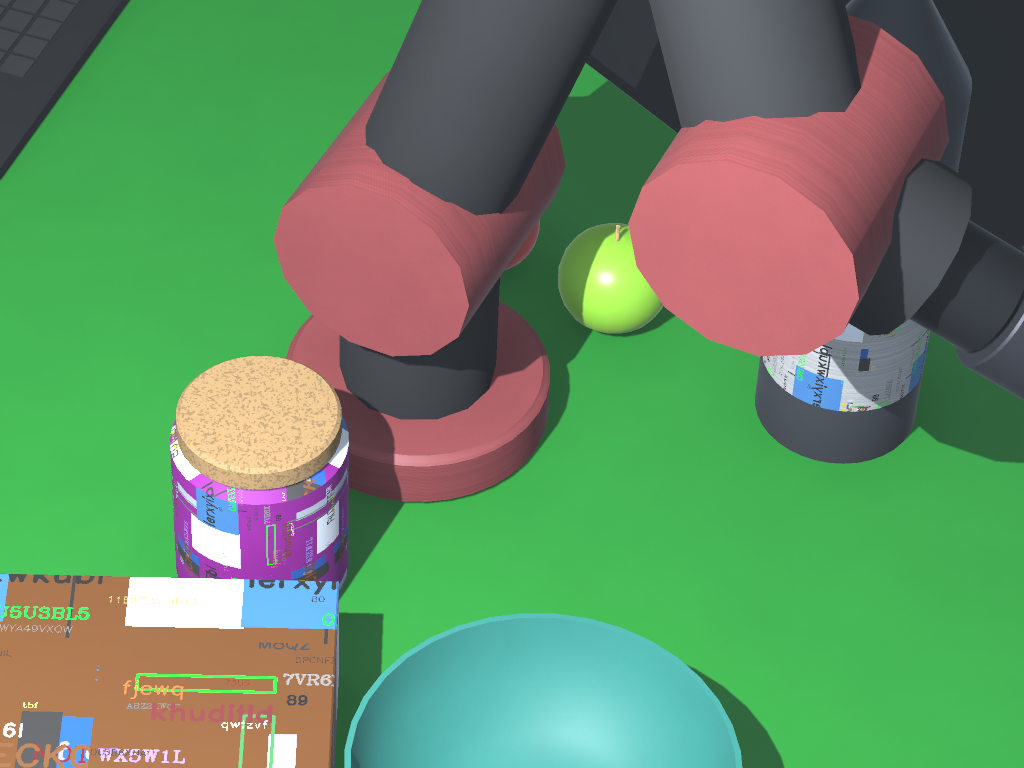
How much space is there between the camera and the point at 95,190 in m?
1.93

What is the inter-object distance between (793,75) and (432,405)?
37.7 cm

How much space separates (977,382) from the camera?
1.85 metres

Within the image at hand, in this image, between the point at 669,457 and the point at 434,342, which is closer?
the point at 434,342

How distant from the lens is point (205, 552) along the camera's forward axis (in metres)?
1.67

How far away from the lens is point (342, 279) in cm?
168.3

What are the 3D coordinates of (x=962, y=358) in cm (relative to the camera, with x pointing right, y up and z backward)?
(20.8, 1.2, -154.3)

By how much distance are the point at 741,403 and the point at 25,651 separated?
444mm

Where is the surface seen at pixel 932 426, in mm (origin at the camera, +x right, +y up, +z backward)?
(229, -23, -1822)

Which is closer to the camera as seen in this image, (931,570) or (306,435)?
(306,435)

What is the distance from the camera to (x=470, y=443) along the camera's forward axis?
5.747 ft

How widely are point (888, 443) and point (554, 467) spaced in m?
0.18

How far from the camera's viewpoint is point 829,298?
145.8cm

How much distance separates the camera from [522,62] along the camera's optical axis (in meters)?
1.56

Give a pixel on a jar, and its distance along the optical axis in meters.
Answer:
(260,474), 1.619 meters

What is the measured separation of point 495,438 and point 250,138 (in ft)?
1.02

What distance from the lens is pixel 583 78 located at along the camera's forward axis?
202.0cm

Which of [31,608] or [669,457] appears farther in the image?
[669,457]
